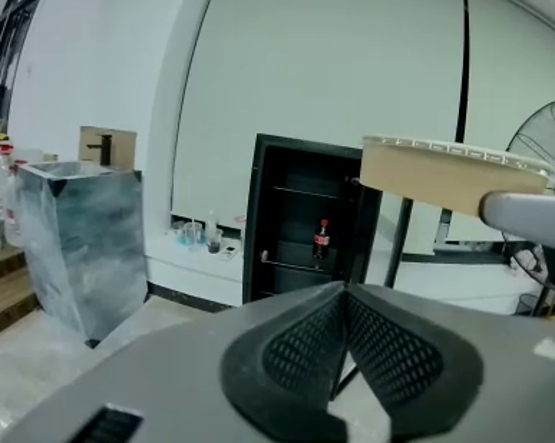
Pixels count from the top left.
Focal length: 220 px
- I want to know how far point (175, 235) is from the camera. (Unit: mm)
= 1433
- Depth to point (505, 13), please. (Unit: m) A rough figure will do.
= 0.51
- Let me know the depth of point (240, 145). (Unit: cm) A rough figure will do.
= 125
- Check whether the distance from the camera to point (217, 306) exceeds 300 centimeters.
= no
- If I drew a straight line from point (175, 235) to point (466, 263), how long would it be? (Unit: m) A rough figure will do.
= 2.08
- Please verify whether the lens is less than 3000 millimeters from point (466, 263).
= yes
